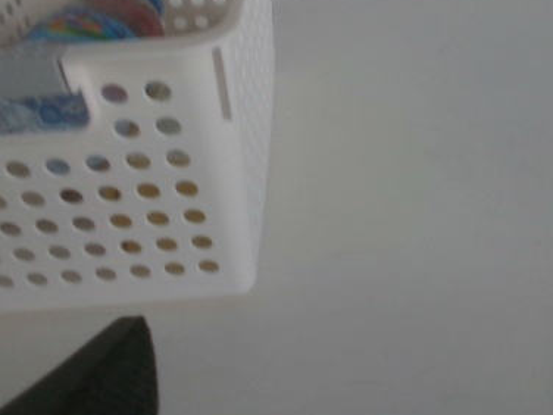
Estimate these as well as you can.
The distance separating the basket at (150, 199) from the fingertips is 6.9 in.
